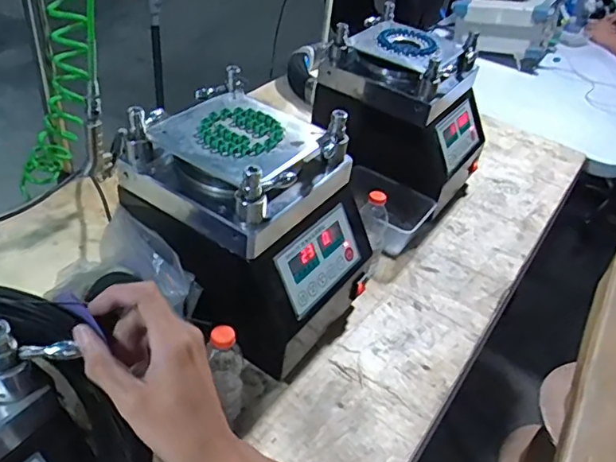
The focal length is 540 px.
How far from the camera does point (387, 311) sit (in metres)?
0.838

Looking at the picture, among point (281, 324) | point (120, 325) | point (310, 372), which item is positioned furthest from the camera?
point (310, 372)

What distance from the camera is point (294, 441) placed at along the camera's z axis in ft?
2.137

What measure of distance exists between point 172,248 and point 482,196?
0.687 metres

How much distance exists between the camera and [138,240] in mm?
657

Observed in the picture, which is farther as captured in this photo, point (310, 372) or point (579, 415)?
point (579, 415)

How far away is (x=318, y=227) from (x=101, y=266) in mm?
284

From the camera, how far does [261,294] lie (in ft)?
2.015

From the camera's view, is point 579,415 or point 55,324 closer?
point 55,324

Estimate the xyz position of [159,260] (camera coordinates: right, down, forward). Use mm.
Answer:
(-176, 35, 632)

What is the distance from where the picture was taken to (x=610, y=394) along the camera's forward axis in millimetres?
888

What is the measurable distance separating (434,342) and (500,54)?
1228 mm

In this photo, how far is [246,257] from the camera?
598mm

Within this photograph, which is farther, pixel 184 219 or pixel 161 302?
pixel 184 219

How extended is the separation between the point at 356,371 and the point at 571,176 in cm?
74.4

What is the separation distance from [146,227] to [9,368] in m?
0.301

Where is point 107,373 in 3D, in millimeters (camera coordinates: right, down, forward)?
(-137, 97, 362)

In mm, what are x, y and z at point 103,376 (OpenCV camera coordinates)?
(-138, 99, 361)

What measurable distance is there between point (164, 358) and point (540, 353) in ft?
5.065

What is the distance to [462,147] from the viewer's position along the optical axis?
0.994 meters

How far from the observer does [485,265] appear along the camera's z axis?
3.114 feet

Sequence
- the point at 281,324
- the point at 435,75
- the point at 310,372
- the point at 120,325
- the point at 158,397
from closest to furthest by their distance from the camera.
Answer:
the point at 158,397
the point at 120,325
the point at 281,324
the point at 310,372
the point at 435,75

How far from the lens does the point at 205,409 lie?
374mm
